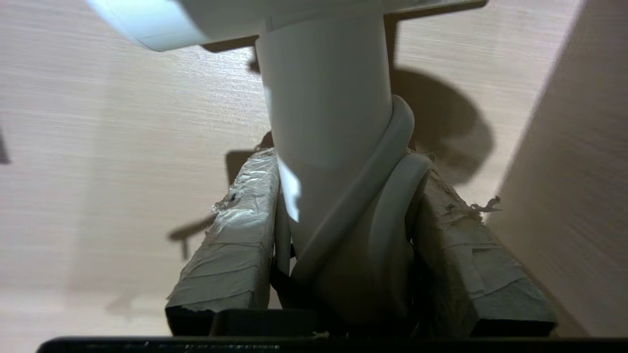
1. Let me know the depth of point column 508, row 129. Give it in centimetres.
30.7
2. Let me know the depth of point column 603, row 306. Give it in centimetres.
21.5
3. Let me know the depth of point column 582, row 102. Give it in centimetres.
24.0
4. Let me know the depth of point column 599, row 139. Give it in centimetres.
22.4
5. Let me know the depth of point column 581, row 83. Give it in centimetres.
24.2
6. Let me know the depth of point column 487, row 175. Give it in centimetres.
32.7
